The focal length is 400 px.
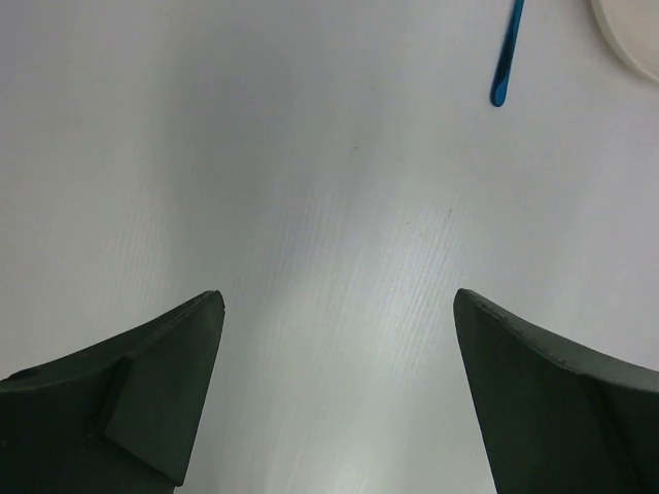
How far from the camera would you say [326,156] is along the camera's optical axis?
0.900 feet

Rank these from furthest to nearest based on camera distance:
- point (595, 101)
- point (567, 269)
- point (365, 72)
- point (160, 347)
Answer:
point (567, 269) → point (595, 101) → point (365, 72) → point (160, 347)

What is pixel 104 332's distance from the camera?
277mm

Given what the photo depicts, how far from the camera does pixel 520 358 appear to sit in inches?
3.70

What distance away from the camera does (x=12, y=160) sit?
24.5cm

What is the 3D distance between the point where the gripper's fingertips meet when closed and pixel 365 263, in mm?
147

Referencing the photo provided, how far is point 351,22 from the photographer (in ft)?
0.847

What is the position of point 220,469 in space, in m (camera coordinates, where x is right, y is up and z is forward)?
(-0.090, -0.175, 0.314)

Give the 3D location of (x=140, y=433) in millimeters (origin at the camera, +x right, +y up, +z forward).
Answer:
(-43, -41, 89)

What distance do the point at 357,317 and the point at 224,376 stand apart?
4.24 inches

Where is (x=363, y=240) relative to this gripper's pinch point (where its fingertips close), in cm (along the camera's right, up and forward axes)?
(2.0, 2.4, 14.2)

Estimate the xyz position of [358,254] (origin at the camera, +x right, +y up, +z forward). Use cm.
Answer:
(1.7, -0.5, 29.2)

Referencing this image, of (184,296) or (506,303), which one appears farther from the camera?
(506,303)

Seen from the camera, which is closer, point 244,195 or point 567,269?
point 244,195

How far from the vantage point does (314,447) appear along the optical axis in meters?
0.322

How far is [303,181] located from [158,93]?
0.106 meters

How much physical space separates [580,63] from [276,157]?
0.752 ft

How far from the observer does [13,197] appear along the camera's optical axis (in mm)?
250

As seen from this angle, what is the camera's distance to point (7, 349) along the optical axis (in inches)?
10.62

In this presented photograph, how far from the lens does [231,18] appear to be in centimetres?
24.7

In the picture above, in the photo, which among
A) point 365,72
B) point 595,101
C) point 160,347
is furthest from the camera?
point 595,101

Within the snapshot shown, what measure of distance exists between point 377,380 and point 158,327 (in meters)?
0.242

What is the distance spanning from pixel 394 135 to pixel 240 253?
135 mm

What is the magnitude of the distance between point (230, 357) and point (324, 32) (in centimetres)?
23.3

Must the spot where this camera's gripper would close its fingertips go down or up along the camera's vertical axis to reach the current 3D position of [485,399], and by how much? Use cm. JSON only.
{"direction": "down", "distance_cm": 2.5}

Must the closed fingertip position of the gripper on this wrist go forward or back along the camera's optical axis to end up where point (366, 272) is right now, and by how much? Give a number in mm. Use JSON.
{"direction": "forward", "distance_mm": 147}
